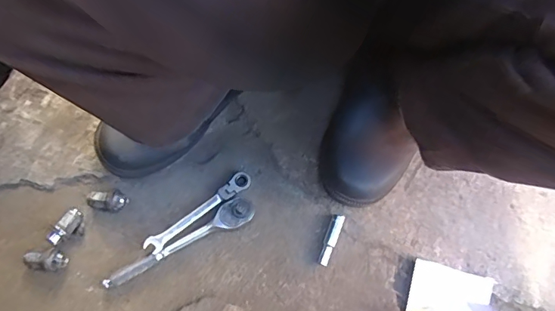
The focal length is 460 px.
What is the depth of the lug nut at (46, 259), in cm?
54.2
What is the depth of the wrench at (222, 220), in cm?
56.1
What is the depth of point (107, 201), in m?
0.55
